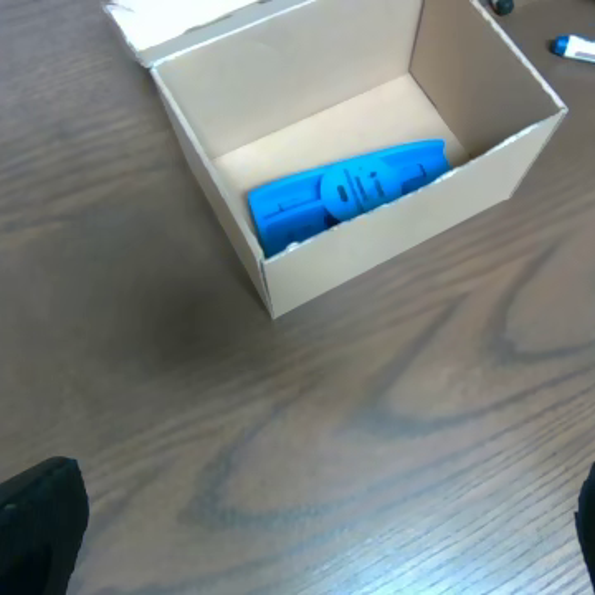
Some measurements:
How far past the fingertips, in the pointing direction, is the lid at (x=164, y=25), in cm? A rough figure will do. 39 centimeters
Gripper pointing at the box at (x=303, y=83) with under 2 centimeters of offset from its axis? No
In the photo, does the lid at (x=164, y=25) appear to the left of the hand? Yes
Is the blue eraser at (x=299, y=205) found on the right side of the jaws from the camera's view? No
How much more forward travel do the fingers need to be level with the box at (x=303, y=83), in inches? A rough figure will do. 13 inches
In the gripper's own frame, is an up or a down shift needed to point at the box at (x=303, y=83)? Up
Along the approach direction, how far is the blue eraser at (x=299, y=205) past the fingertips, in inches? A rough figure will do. 11 inches
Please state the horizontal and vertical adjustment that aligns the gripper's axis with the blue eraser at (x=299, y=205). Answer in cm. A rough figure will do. Left: 2 centimeters and down: 3 centimeters
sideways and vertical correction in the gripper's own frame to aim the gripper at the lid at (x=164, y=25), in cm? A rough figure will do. Left: 13 centimeters and up: 8 centimeters
